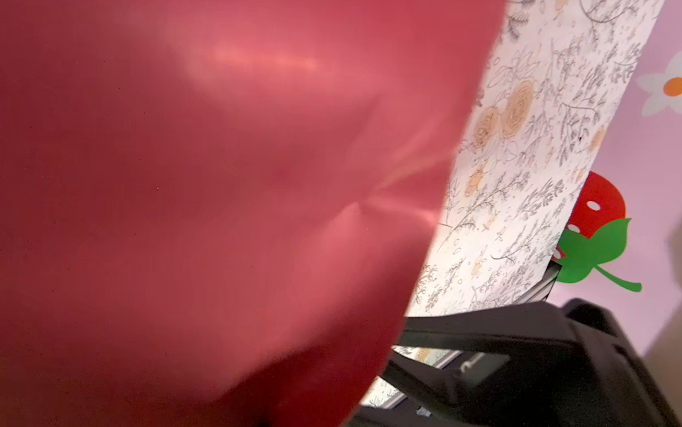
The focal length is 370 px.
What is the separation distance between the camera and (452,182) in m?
0.276

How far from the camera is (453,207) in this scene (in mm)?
291

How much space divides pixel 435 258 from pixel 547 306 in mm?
151

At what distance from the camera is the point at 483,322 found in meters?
0.146

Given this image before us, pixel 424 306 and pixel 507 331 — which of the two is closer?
pixel 507 331

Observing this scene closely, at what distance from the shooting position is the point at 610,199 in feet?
1.824

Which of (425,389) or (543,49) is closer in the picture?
(425,389)

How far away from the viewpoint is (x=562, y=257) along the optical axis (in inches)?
24.16

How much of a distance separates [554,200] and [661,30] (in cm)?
21.0

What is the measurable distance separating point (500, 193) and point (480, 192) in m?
0.035

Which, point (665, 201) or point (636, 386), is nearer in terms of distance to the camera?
point (636, 386)

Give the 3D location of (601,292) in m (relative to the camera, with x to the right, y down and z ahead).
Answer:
(0.355, 0.106, 0.590)

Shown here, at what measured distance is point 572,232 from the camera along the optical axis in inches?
23.45

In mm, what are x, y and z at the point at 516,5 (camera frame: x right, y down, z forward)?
(97, -111, 242)

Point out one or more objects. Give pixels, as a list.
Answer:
- paper [254,61]

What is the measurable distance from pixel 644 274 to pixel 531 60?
40.6 cm

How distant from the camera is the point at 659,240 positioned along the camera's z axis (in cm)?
53.3

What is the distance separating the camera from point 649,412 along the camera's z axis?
0.437ft
